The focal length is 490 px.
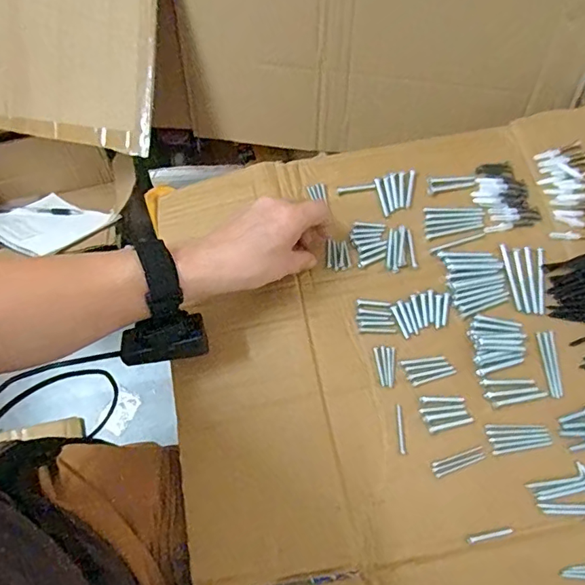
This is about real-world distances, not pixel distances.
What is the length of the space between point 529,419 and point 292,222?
0.27 metres

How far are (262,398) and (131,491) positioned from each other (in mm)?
139

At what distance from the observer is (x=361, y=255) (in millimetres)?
482

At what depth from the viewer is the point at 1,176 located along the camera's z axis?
0.82 metres

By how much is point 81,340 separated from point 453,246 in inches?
13.72

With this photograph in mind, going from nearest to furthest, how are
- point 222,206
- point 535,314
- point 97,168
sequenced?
1. point 535,314
2. point 222,206
3. point 97,168

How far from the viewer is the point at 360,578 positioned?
1.279 feet

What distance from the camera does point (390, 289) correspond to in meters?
0.47

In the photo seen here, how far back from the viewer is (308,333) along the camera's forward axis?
0.46 metres

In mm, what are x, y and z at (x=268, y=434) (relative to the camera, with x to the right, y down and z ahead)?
(-22, 128, 436)

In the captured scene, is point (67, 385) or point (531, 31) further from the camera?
point (67, 385)

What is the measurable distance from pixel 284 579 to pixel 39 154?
0.76 metres

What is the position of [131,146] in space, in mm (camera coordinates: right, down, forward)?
(-216, -196, 651)

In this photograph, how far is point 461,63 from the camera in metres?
0.63

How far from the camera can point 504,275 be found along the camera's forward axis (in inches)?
18.50

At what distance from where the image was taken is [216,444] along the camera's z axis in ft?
1.44

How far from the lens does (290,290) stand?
1.530 ft

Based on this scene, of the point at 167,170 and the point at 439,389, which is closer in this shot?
the point at 439,389

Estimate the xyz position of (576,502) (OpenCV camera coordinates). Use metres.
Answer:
(0.236, 0.175, 0.404)

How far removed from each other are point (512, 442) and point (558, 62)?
465 millimetres

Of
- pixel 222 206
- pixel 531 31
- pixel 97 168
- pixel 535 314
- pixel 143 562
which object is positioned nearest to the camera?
pixel 143 562

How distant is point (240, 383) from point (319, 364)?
2.97 inches

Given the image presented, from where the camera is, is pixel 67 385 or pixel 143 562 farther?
pixel 67 385
